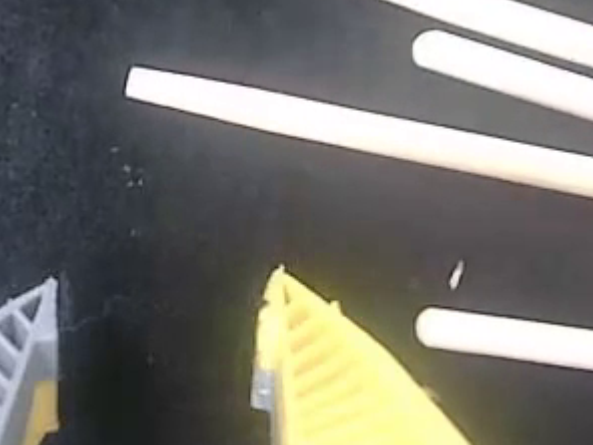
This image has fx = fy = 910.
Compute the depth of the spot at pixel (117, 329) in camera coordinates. 5.2 in
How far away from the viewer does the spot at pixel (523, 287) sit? 5.5 in
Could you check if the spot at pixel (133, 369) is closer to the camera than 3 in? Nope
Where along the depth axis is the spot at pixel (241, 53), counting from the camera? 5.3 in
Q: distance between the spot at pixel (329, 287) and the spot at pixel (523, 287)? 1.1 in
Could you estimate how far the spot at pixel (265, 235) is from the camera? 5.3 in
